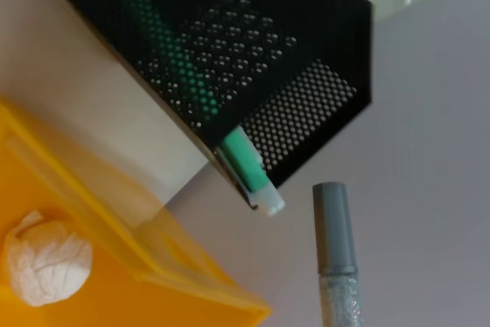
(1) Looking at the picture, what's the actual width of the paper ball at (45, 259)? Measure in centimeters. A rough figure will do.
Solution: For the paper ball at (45, 259), the width is 5 cm.
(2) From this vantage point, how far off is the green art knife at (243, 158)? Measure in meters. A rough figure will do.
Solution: Along the camera's viewing axis, the green art knife at (243, 158) is 0.22 m out.
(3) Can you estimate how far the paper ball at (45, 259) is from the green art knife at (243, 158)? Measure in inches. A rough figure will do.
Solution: In the real scene, the green art knife at (243, 158) and the paper ball at (45, 259) are separated by 6 in, point to point.
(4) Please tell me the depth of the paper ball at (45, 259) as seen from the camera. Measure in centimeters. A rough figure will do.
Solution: The paper ball at (45, 259) lies at roughly 30 cm from the camera.
